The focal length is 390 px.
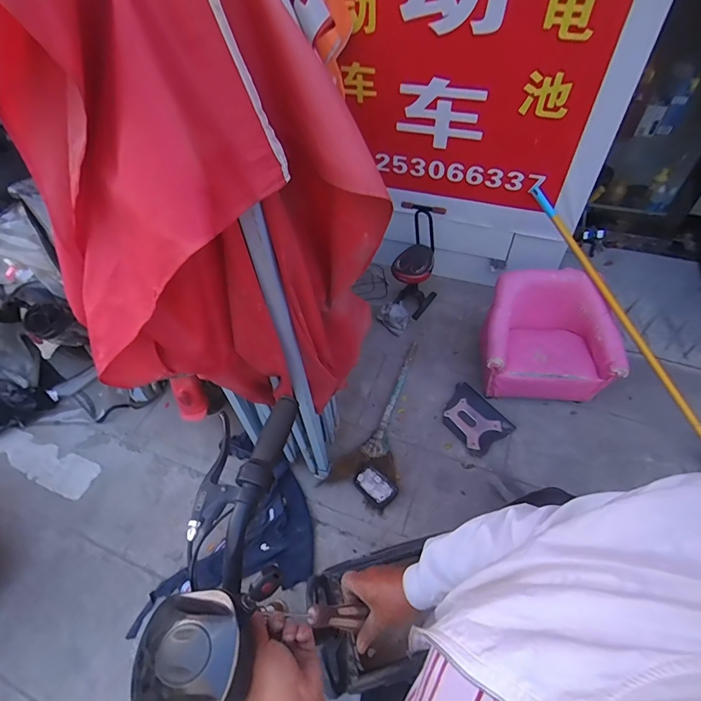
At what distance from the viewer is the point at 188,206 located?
0.42 m

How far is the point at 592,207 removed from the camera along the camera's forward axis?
2.16 metres

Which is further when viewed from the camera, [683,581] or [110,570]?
[110,570]

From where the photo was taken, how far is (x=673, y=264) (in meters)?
2.10

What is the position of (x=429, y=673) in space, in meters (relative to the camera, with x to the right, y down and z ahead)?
(0.058, 0.239, 0.287)

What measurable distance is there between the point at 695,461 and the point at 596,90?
1417 millimetres

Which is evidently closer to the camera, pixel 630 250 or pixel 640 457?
pixel 640 457

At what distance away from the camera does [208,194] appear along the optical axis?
1.431 feet

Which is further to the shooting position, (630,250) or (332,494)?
(630,250)

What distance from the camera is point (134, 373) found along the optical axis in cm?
72.5

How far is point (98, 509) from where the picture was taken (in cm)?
151.8

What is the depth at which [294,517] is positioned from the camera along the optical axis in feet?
4.63

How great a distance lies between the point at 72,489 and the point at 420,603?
1.64 m

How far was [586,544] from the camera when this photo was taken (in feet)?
0.91

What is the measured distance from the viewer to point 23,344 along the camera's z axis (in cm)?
183.7

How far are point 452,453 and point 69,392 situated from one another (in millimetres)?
1753

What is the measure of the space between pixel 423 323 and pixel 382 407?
1.627 ft

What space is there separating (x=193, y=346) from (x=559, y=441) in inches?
57.62

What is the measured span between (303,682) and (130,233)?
54.1cm

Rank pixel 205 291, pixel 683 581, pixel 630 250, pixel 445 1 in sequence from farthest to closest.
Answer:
pixel 630 250 > pixel 445 1 > pixel 205 291 > pixel 683 581

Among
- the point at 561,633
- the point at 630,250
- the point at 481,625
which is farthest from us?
the point at 630,250

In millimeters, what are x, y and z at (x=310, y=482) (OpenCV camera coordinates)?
(-153, 503, 1492)

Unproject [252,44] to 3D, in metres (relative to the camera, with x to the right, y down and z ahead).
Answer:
(-0.119, -0.374, 0.484)
